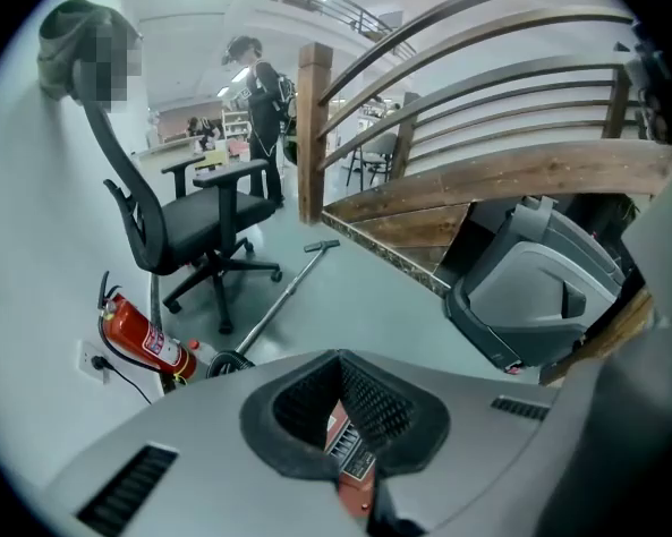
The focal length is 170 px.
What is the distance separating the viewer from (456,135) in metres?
1.41

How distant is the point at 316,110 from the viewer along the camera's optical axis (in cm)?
88.2

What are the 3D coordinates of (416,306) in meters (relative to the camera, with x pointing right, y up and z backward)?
(0.467, -0.222, -0.934)

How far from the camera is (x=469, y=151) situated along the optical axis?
54.64 inches

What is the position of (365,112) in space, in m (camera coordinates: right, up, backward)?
(0.723, 3.896, -3.379)

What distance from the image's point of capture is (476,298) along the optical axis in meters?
0.71

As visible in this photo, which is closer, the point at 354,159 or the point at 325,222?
the point at 325,222

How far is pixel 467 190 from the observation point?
647mm

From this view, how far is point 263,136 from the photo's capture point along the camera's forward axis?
3.829 feet

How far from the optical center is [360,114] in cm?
321.3

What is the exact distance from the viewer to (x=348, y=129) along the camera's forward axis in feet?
11.38

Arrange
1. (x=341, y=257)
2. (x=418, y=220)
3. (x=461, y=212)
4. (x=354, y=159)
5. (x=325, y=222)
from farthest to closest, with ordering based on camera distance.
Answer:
(x=354, y=159), (x=325, y=222), (x=341, y=257), (x=418, y=220), (x=461, y=212)

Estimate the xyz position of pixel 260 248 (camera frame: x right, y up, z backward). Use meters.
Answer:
(-0.564, 0.147, -1.214)

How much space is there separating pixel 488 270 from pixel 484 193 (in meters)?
0.36

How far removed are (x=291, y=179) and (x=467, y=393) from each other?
305.3cm

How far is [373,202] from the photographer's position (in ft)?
3.53

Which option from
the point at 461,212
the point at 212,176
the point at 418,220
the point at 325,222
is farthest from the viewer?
the point at 325,222

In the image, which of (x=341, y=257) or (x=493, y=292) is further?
(x=341, y=257)

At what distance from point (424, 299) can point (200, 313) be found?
1.29 meters

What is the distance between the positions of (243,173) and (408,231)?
35.65 inches

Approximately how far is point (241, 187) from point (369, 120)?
3.38 m

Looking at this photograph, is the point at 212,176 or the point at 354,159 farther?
the point at 354,159

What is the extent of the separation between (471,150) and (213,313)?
106.38 inches
